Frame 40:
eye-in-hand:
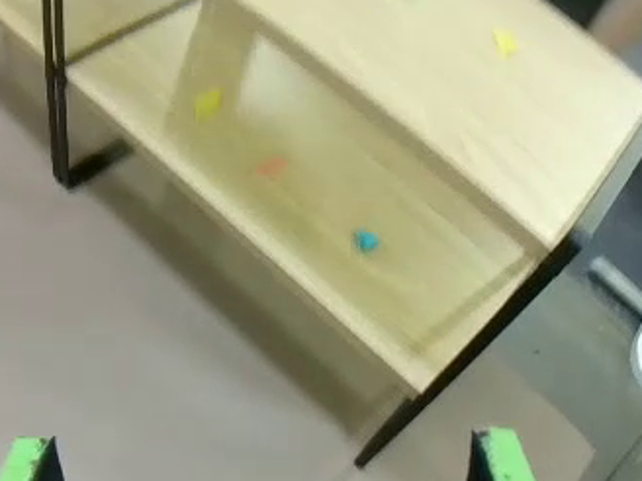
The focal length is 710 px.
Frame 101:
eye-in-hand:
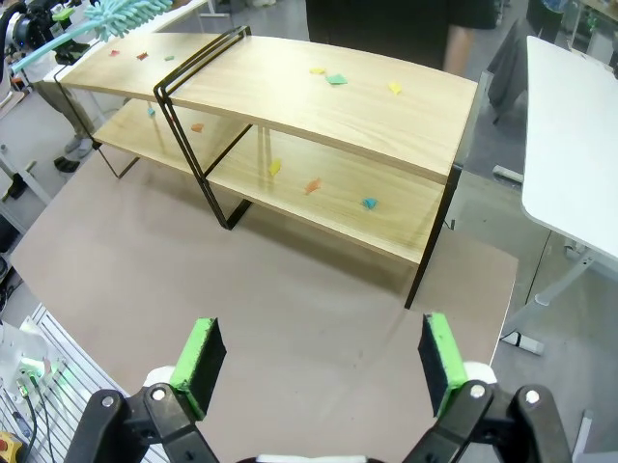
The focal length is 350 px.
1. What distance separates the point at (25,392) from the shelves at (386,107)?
102.9 cm
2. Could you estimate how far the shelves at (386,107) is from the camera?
38.6 cm
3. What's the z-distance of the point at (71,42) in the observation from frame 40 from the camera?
58.9 cm
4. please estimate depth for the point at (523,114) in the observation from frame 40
39.9 cm
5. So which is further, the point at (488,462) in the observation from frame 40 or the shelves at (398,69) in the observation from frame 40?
the shelves at (398,69) in the observation from frame 40
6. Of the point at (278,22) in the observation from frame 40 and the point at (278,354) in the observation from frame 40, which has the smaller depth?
the point at (278,22) in the observation from frame 40
